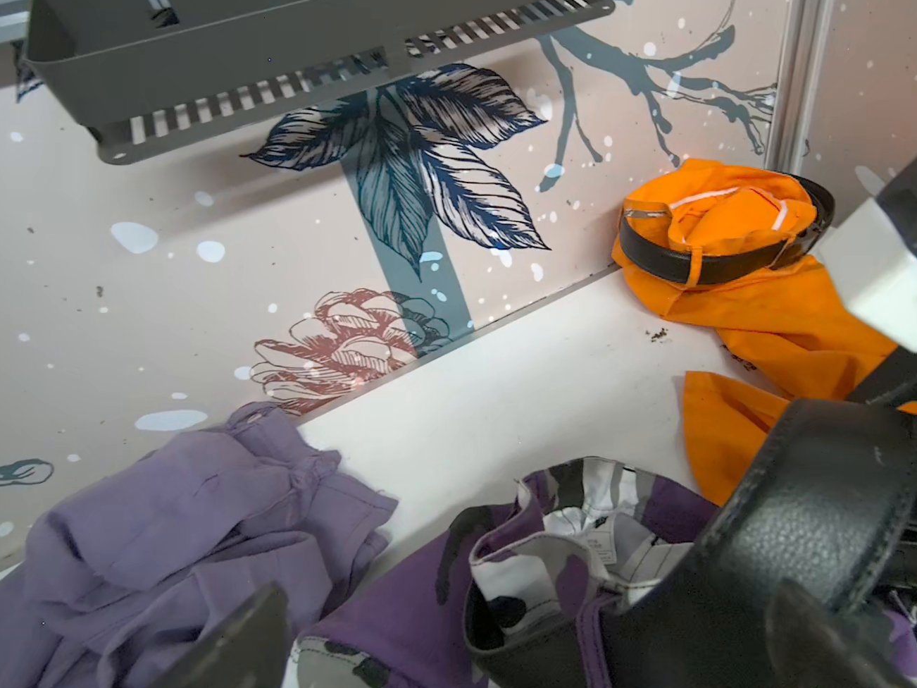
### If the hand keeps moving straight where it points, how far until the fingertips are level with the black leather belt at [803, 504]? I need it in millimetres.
Estimated 33 mm.

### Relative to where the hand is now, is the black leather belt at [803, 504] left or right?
I'd say right.

